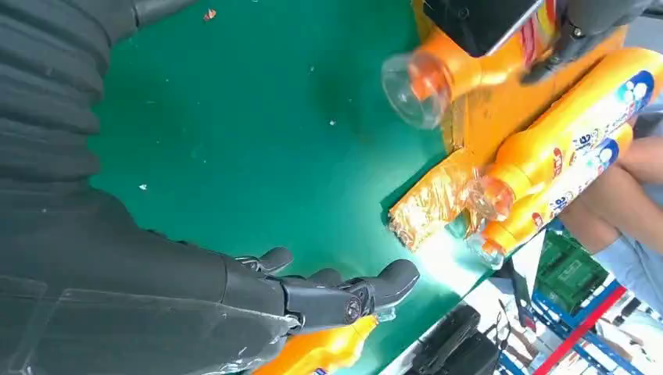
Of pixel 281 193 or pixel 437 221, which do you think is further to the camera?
pixel 437 221

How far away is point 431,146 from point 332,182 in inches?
5.34

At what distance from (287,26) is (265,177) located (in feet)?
0.396

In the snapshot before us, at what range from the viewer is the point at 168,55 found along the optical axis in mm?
202

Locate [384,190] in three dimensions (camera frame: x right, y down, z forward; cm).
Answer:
(6.0, 0.0, 39.1)

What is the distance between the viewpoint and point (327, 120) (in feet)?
0.962

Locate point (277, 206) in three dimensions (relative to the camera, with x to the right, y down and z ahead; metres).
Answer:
(-0.051, 0.016, 0.316)

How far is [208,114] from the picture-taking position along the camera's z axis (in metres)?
0.235

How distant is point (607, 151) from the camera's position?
496mm

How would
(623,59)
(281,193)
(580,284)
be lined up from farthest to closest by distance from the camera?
(580,284), (623,59), (281,193)

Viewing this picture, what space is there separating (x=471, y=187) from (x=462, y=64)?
0.231 meters

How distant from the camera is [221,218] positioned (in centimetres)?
28.8

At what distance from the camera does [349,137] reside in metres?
0.317

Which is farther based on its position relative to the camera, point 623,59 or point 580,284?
point 580,284

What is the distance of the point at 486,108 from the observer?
1.307 feet

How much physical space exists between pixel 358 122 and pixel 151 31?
0.584ft

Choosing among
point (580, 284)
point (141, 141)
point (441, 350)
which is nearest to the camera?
point (141, 141)

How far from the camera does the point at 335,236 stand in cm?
38.7

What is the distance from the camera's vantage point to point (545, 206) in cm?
49.9

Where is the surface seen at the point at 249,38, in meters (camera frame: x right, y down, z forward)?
(-0.054, -0.100, 0.222)

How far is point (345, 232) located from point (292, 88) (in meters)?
0.190

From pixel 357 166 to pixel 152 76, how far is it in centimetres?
20.0

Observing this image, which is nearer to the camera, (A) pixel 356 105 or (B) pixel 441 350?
(A) pixel 356 105
